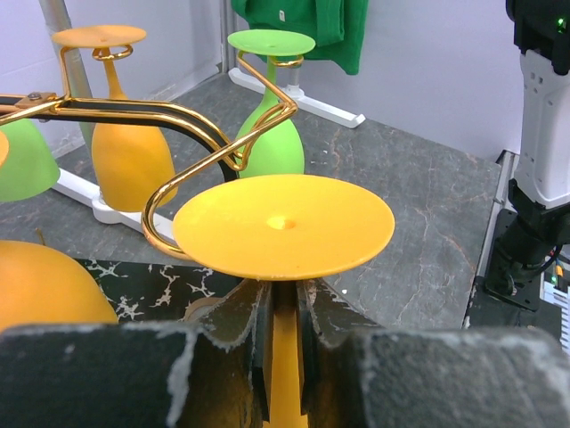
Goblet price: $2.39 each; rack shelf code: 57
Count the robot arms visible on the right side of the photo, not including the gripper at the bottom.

There is one robot arm on the right side.

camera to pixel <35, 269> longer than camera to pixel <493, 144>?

nope

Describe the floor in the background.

The floor is grey with a mottled, worn-looking surface.

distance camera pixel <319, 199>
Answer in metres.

0.132 meters

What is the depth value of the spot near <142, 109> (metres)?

0.221 meters

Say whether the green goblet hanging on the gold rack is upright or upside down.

The green goblet is upside down.

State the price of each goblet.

$2.39 each

